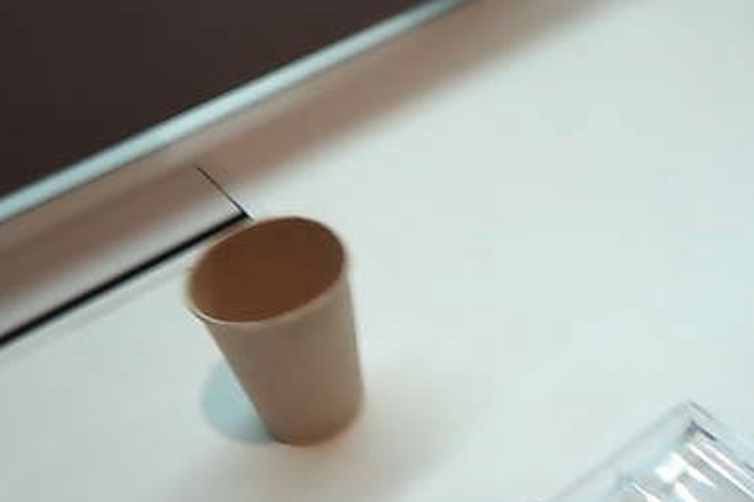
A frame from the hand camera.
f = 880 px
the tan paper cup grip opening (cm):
6.3
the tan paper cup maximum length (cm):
10.3
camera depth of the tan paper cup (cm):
42.6
